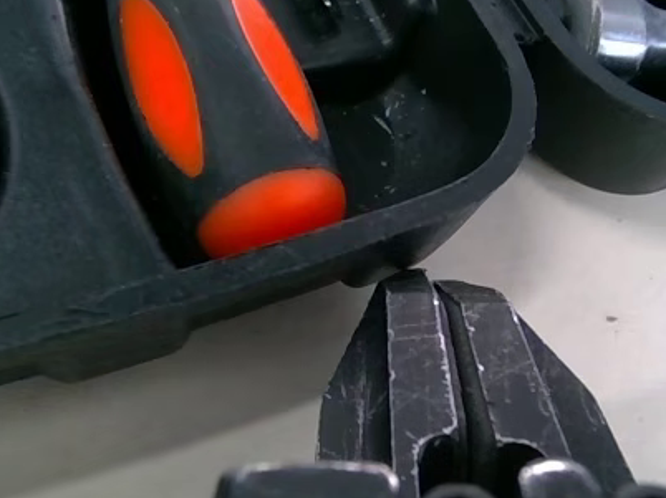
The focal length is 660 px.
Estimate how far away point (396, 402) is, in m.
0.068
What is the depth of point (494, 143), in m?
0.106
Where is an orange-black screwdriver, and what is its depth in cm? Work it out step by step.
Location: (231, 123)
Endpoints: (124, 77), (277, 28)
Size in pixels = √((277 − 124)² + (77 − 28)²) = 161 px
Physical size ≈ 2.4 cm
Distance = focal length × physical size / size in pixels = 660 × 2.4 / 161 = 9.8 cm
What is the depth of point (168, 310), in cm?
7.6
